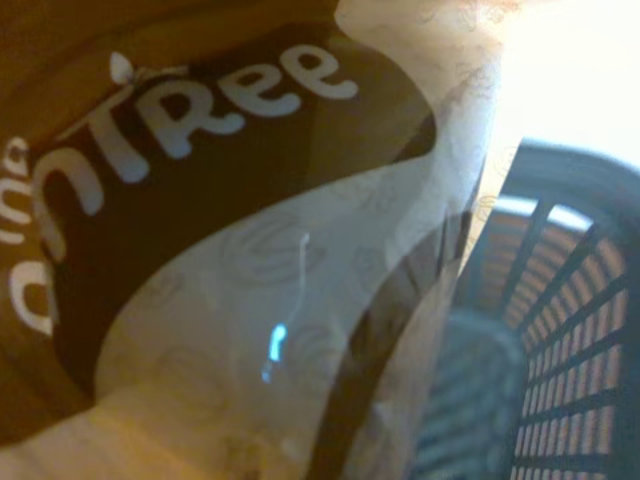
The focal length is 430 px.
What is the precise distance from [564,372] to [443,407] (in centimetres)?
15.2

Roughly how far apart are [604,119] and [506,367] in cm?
25.3

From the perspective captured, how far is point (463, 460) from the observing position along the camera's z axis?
0.425m

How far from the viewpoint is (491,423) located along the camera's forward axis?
17.04 inches

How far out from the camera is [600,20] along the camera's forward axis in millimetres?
319

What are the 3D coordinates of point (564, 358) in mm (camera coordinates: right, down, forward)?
(189, 91, 339)

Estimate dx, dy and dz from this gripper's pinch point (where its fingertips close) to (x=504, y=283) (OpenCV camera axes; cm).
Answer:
(17.0, 0.5, 30.2)

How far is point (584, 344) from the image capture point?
1.001ft

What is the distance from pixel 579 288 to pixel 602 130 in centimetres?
17.1

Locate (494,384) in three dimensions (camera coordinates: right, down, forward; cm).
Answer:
(17.8, 14.8, 44.8)

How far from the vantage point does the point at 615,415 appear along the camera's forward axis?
0.824ft

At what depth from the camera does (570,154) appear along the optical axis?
0.278 meters

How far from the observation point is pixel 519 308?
1.367ft

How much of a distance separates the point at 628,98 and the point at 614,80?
0.023 meters

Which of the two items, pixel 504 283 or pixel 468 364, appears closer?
pixel 504 283

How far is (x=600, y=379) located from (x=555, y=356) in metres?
0.094

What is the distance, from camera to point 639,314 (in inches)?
9.78

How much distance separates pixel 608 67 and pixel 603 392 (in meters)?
0.250

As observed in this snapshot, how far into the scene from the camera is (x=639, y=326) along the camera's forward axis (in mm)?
246

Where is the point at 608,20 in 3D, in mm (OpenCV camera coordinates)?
(208, -159, 317)

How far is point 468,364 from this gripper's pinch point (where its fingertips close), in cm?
41.4
